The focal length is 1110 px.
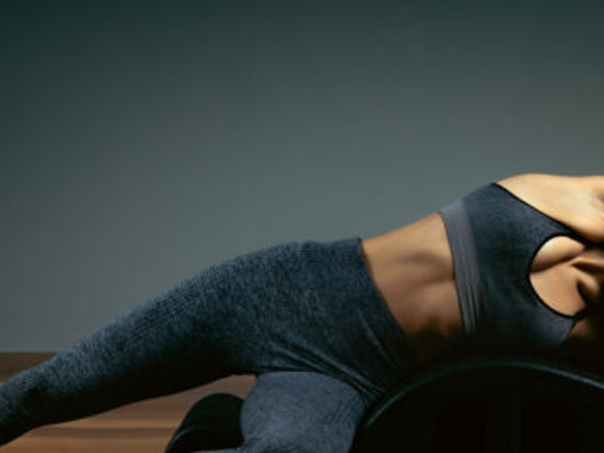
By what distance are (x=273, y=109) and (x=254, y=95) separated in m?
0.09

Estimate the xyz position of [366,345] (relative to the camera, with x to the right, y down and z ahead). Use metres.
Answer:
(0.14, 0.26, 2.39)

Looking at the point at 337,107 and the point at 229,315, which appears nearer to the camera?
the point at 229,315

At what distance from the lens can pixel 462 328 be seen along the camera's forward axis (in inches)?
92.5

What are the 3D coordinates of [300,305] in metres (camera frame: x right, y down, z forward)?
(0.00, 0.17, 2.42)

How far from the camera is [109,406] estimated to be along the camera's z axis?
244 centimetres

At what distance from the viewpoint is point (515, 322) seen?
2.33m

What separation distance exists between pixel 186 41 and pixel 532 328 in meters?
2.46

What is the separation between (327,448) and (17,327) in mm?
2575

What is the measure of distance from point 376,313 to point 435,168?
2084mm

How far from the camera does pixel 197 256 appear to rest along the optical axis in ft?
14.6

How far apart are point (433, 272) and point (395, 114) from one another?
2098mm

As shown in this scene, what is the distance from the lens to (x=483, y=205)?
237 centimetres

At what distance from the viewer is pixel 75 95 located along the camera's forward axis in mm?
4407

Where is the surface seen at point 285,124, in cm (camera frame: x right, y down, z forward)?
(-7, -40, 441)

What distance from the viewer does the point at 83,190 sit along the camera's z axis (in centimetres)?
443

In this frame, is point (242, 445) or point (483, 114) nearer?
point (242, 445)

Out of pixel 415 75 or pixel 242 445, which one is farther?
pixel 415 75

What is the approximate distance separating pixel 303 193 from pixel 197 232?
452 mm

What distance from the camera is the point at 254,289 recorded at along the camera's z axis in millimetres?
2434

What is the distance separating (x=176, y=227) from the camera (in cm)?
444
